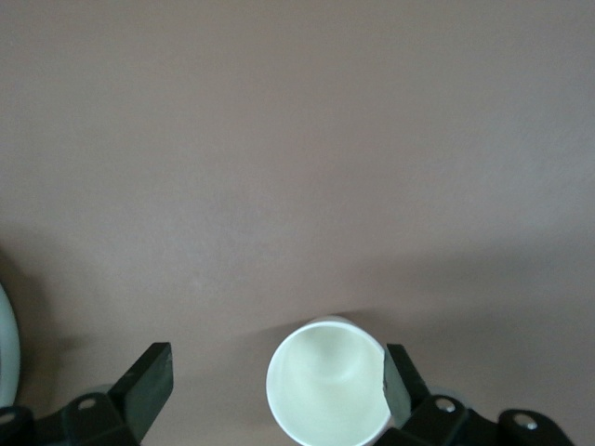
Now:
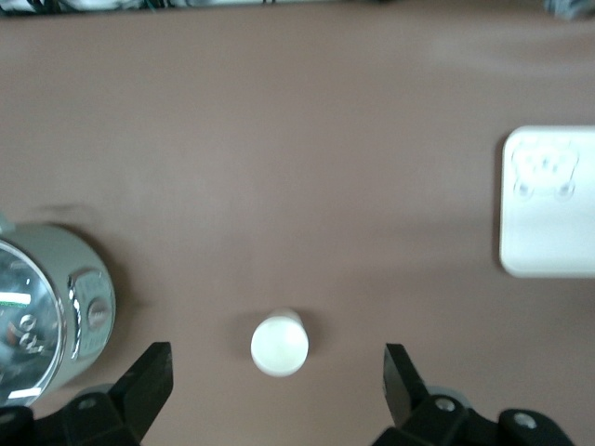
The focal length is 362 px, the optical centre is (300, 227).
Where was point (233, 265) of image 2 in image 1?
[223, 247]
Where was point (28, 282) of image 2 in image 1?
out of view
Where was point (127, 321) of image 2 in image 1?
[49, 378]
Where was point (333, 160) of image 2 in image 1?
[372, 36]
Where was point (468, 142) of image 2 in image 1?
out of view
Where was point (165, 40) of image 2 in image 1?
out of view
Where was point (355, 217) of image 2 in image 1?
[430, 126]
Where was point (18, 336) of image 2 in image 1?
out of view
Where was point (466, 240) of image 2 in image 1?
out of view
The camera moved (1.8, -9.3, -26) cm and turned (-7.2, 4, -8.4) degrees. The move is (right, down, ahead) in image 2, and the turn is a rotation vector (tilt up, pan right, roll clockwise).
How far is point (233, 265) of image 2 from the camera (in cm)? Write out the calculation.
In image 1: (223, 247)
Lens distortion: small
Without the rotation = (223, 247) rotated by (7.2, -4, 8.4) degrees = (197, 188)
Disparity in y = 188 - 265 = -77 px
Pixels from centre = 188 - 227 = -39 px
Depth = (focal length * move down - pixels from centre * move ahead) / disparity = (362 * (-9.3) - (-39) * (-26)) / (-77) = (-3366.6 - 1014) / (-77) = -4380.6 / (-77) = 56.9 cm
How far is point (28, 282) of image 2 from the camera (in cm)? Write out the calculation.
In image 1: out of view, so can't triangulate
Estimated depth ≈ 50.3 cm
